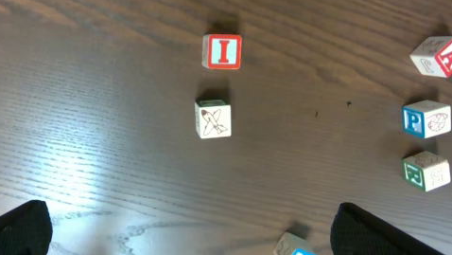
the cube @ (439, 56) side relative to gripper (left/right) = right
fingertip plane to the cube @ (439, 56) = 222 millimetres
